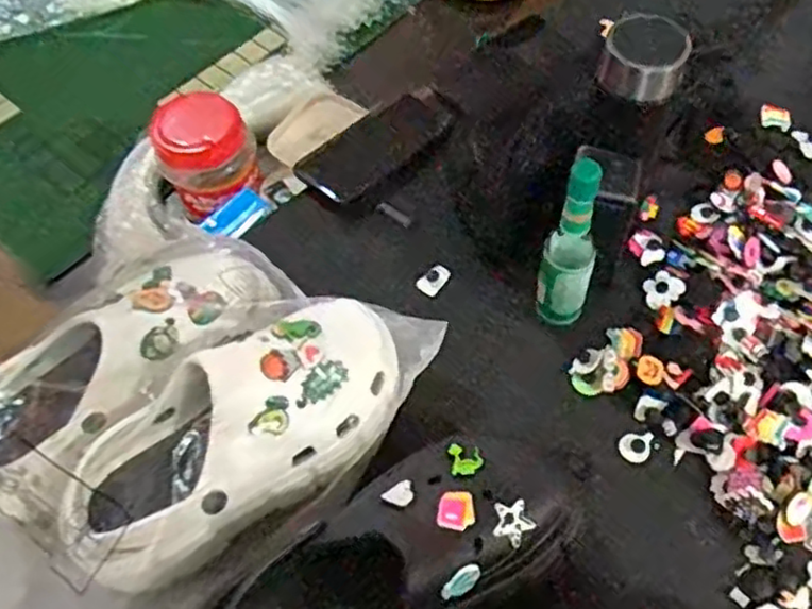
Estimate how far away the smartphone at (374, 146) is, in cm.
73.2
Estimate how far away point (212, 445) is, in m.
0.463
